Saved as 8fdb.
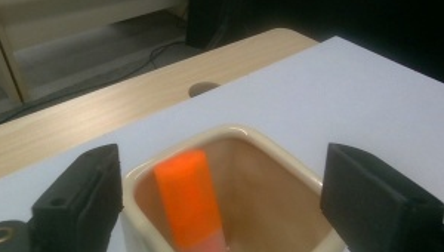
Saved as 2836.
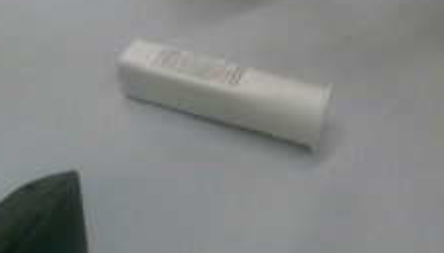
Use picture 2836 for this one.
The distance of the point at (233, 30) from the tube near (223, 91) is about 2.9 in.
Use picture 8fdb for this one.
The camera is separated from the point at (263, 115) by 14.1 in.
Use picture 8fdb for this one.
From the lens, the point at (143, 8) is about 63.4 in away.
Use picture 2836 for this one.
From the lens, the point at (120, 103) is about 7.6 in away.
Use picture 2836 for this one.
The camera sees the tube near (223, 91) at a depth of 6.8 in.
